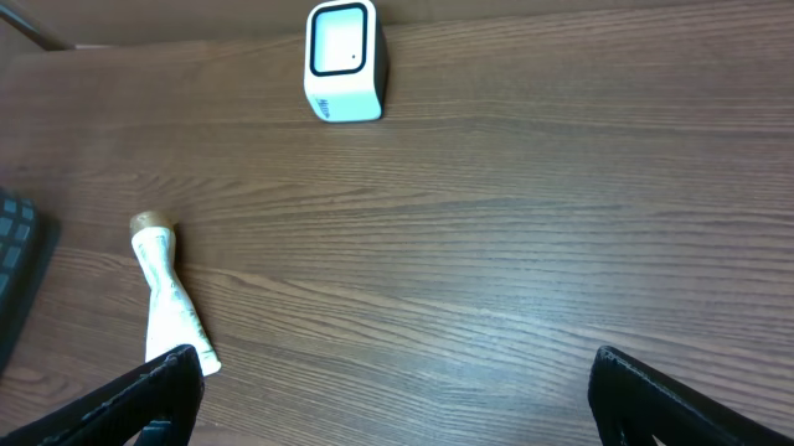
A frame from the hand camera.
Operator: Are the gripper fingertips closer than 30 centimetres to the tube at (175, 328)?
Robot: no
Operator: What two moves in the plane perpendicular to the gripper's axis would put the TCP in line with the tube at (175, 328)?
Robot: 24.0 centimetres to the left, 21.8 centimetres down
